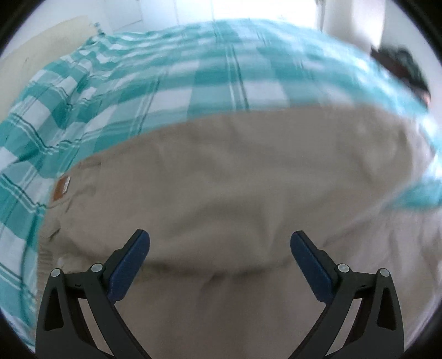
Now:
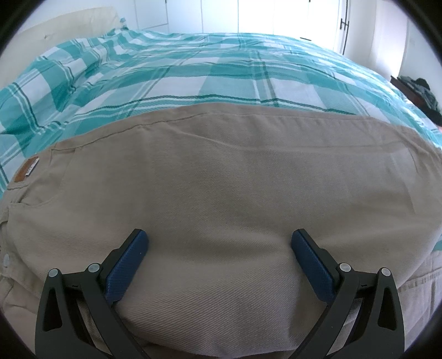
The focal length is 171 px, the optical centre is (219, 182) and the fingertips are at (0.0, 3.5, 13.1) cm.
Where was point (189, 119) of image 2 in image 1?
[187, 134]
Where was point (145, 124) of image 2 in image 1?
[157, 138]
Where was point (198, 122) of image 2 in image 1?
[193, 136]
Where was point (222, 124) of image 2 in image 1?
[212, 135]
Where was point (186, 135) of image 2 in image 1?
[187, 144]
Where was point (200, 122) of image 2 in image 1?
[195, 136]
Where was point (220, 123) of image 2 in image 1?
[210, 134]
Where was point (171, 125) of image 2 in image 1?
[175, 138]
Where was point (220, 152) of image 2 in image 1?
[213, 160]
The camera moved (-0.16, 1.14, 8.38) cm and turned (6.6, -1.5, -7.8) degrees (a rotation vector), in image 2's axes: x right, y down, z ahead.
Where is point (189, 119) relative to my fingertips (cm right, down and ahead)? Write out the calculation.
Match in image 1: (187, 134)
Lens distortion: small
Without the rotation = (187, 134) rotated by (-6.6, 1.5, 7.8) degrees = (198, 151)
Shift in y = 151 - 119 = 32 px
Pixels from centre = 151 - 182 = -31 px
Depth = (focal length · move down - pixels from centre · move ahead) / shift = (171 · 1.14 - (-31) · 8.38) / 32 = (194.94 - (-259.78)) / 32 = 454.72 / 32 = 14.2 cm
Right of the camera ≈ -2.6 cm
Down from the camera ≈ -5.6 cm
From the fingertips = (right, down, depth) - fingertips = (-2.6, -5.6, 14.2) - (0.0, 3.5, 13.1) = (-2.6, -9.1, 1.1) cm
Between the fingers? no
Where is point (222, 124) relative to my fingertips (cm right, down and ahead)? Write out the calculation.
Match in image 1: (212, 135)
Lens distortion: small
Without the rotation = (212, 135) rotated by (-6.6, 1.5, 7.8) degrees = (222, 155)
Shift in y = 155 - 124 = 31 px
Pixels from centre = 155 - 182 = -27 px
Depth = (focal length · move down - pixels from centre · move ahead) / shift = (171 · 1.14 - (-27) · 8.38) / 31 = (194.94 - (-226.26)) / 31 = 421.2 / 31 = 13.6 cm
Right of the camera ≈ 0.3 cm
Down from the camera ≈ -4.8 cm
From the fingertips = (right, down, depth) - fingertips = (0.3, -4.8, 13.6) - (0.0, 3.5, 13.1) = (0.3, -8.3, 0.5) cm
Between the fingers? no
